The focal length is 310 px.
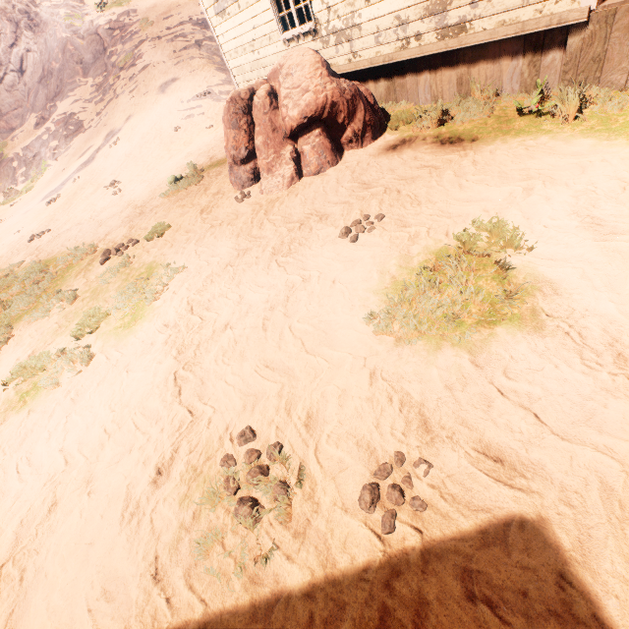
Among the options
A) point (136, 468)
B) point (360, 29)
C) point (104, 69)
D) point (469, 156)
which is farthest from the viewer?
point (104, 69)

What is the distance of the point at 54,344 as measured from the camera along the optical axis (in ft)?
16.2

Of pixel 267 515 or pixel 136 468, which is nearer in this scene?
pixel 267 515

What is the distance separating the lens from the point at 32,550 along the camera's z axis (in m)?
2.62

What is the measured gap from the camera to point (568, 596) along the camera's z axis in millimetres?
1496

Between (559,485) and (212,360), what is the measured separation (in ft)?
10.1

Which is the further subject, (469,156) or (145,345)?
(469,156)

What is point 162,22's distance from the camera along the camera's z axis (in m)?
20.6

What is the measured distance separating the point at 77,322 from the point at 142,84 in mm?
19431

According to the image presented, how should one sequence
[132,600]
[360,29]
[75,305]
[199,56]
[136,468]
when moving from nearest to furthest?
1. [132,600]
2. [136,468]
3. [75,305]
4. [360,29]
5. [199,56]

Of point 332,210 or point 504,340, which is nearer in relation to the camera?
point 504,340

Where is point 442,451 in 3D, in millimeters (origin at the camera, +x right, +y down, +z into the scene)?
(853, 912, 2092)

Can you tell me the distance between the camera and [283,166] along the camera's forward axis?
6.24 m

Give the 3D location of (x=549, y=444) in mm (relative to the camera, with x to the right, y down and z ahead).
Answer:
(1432, 792, 1913)

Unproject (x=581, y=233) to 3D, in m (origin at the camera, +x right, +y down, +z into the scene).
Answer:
(2.52, -0.77, 2.97)

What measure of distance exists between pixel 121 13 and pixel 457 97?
28919 mm

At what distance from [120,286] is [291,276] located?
3561 mm

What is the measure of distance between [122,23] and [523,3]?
28.8 m

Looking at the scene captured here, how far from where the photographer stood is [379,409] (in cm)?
243

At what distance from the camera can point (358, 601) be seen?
1721mm

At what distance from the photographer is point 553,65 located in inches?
193

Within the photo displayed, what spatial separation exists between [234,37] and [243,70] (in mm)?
823

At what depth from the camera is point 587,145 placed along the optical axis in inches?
152
